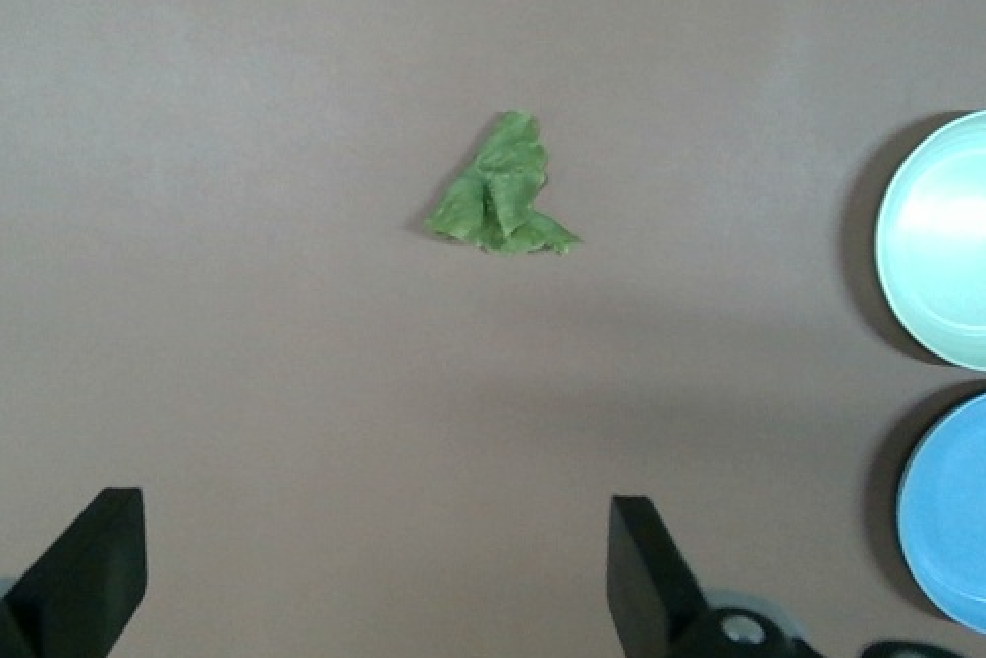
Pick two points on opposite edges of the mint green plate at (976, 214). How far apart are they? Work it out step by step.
Actual span ≈ 19.0 cm
Edge pixels: (973, 115), (973, 367)
Apparent span = 367 - 115 = 252 px
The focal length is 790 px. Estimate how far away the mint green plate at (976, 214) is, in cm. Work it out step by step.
Distance from the camera = focal length × actual span / apparent span = 790 × 19.0 / 252 = 59.6 cm
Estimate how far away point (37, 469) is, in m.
0.597
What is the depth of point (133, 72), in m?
0.585
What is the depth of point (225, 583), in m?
0.604
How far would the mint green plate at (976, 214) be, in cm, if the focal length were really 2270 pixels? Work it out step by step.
Distance from the camera = focal length × actual span / apparent span = 2270 × 19.0 / 252 = 171.2 cm
